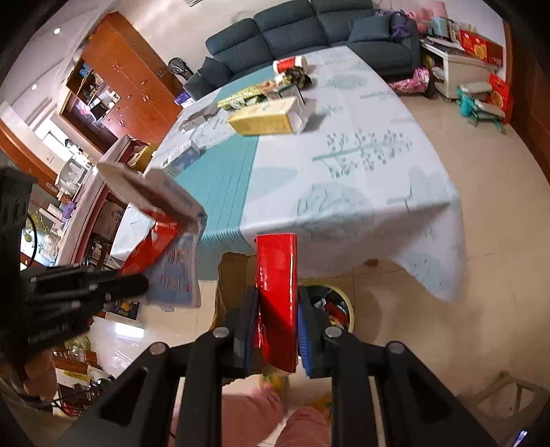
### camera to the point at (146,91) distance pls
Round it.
roughly 177 cm

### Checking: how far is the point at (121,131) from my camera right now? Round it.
roughly 228 cm

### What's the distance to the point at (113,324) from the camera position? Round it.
roughly 133 cm

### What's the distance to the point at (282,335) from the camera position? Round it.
roughly 10 cm

